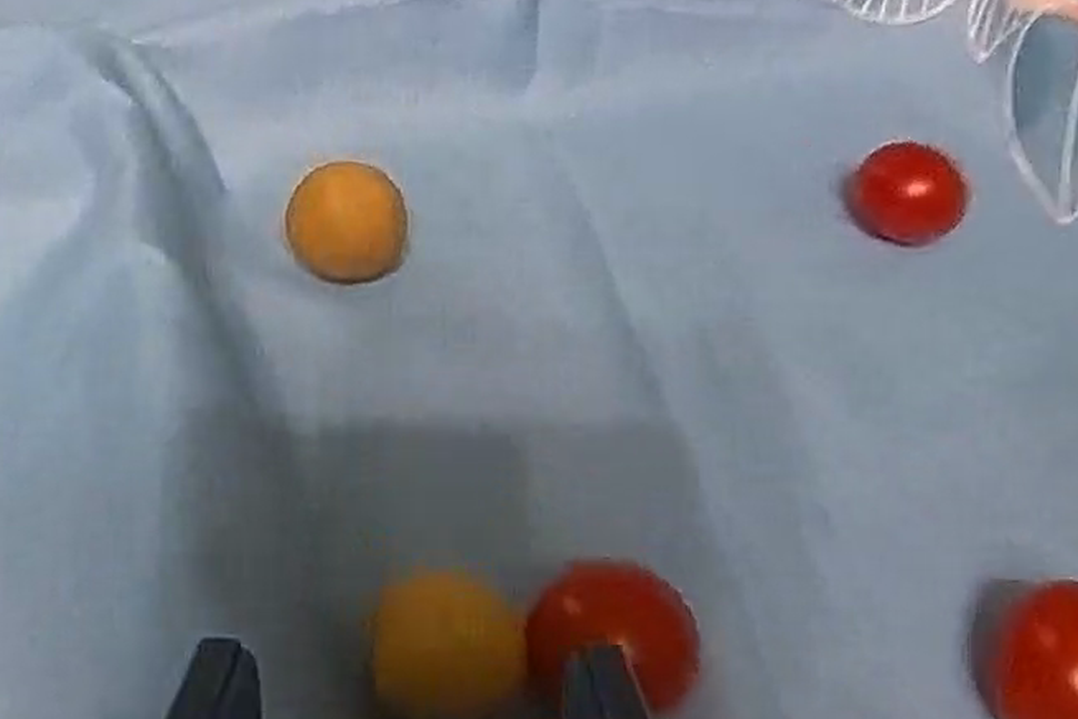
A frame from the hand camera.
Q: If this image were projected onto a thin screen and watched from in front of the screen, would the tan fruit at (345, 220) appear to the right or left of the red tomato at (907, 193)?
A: left
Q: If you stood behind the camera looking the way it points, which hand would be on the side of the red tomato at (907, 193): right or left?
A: right
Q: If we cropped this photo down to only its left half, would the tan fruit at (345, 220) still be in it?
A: yes
